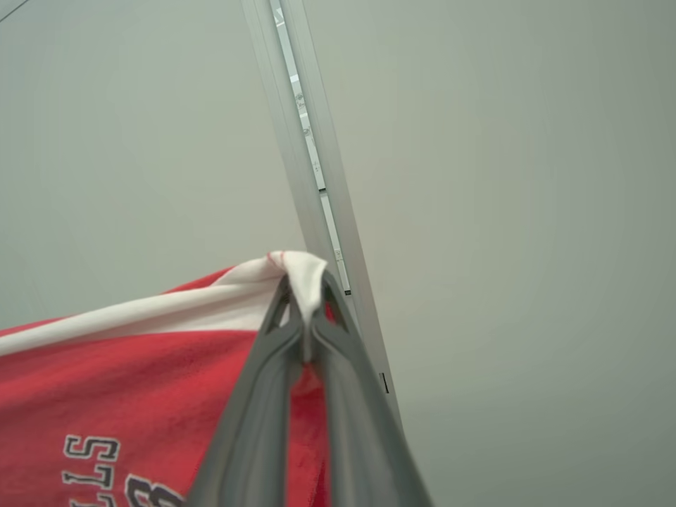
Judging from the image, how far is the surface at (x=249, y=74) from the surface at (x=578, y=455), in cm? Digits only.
61.7

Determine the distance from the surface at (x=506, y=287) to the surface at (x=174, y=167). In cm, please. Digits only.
44.0

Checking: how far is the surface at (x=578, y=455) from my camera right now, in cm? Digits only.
44.6

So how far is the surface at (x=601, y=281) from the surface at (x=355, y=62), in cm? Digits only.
35.4

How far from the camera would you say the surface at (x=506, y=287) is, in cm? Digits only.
41.1

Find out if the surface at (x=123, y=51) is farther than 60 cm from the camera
Nope.

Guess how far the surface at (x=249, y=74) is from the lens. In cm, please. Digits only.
41.6

